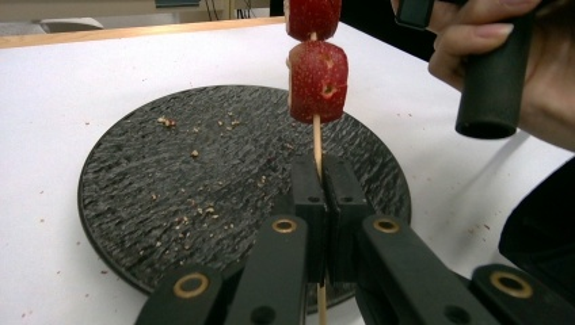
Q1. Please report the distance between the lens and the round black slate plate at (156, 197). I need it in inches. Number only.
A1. 6.9

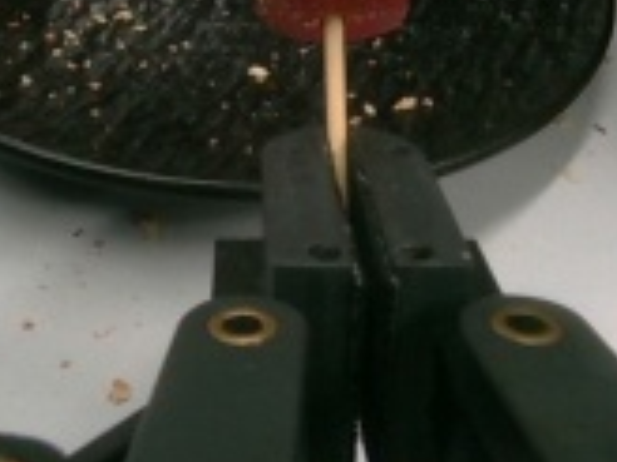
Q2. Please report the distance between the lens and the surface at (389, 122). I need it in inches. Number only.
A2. 6.8

